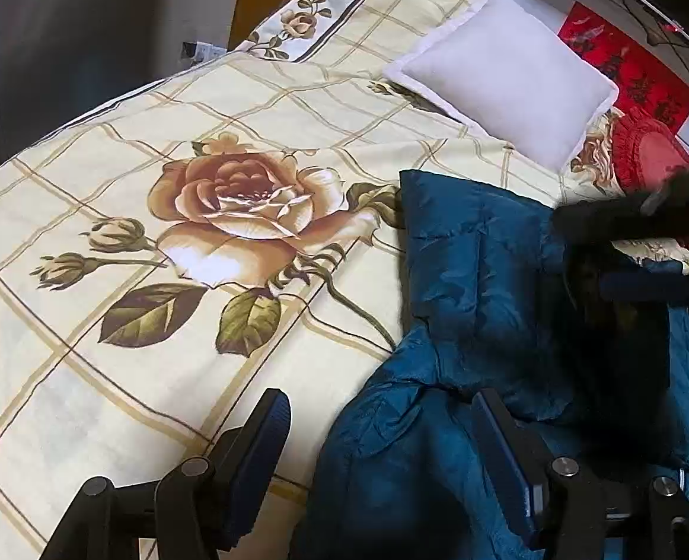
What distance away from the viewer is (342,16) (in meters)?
0.63

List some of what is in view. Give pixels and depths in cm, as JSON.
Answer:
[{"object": "white pillow", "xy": [506, 80], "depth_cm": 54.6}, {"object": "printed rose", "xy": [245, 204], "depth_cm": 27.8}, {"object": "bed", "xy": [85, 355], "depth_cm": 16.4}]

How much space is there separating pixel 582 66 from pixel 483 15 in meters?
0.24

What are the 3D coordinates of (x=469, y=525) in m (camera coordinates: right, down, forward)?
(0.053, 0.108, 0.127)

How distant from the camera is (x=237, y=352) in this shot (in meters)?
0.19

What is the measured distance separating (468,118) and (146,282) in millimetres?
582

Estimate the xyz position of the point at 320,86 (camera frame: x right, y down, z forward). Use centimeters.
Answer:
(-4.0, -27.9, 47.6)

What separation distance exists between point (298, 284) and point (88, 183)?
8.62 inches

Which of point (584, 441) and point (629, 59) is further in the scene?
point (629, 59)

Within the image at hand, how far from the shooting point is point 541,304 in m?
0.21

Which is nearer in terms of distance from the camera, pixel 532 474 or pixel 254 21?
pixel 532 474

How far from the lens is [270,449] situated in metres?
0.10

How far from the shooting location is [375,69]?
62.0cm

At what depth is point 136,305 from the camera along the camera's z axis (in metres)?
0.20

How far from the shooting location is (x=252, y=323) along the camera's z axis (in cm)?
20.4

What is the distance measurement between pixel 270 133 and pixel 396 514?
1.162 feet

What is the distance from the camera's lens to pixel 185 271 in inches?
8.67

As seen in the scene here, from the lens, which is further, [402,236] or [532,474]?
[402,236]
